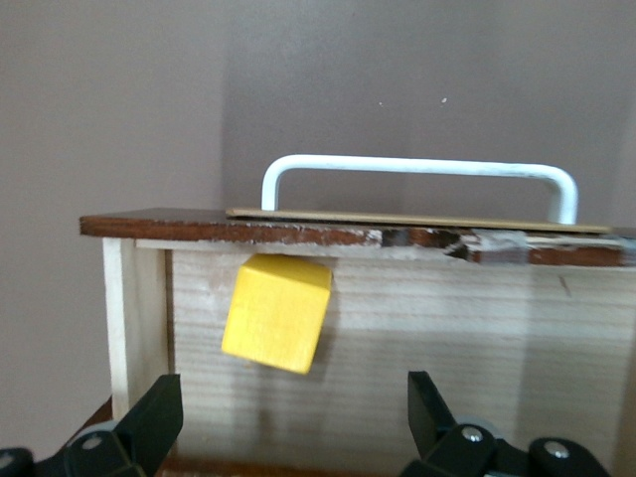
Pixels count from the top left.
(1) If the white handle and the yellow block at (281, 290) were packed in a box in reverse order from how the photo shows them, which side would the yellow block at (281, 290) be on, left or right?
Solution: Right.
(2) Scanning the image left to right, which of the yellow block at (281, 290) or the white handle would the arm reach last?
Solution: The white handle.
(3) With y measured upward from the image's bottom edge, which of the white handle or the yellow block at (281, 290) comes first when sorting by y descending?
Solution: The white handle.
